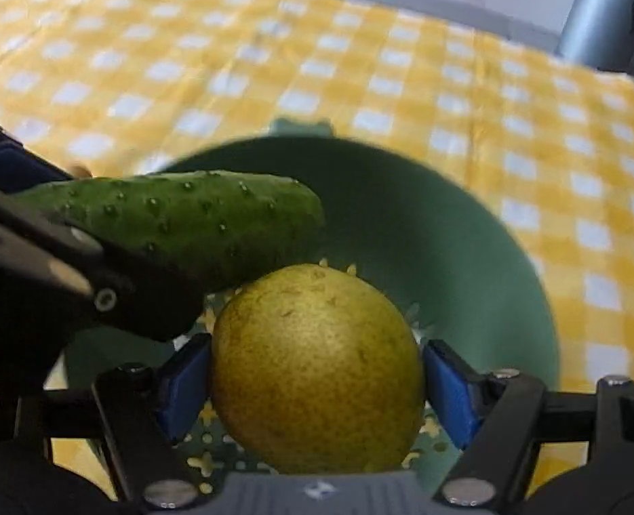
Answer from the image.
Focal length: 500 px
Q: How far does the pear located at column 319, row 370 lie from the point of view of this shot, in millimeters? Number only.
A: 110
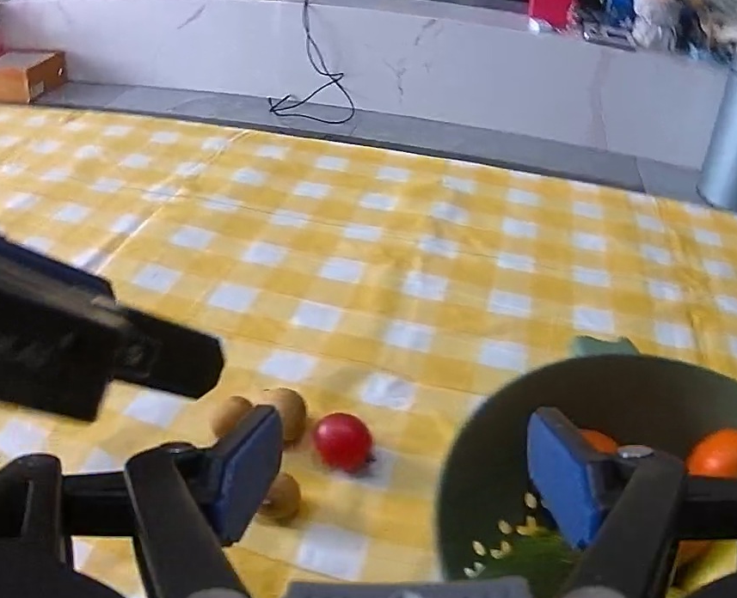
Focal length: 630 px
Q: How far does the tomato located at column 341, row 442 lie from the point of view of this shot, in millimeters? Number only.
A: 320
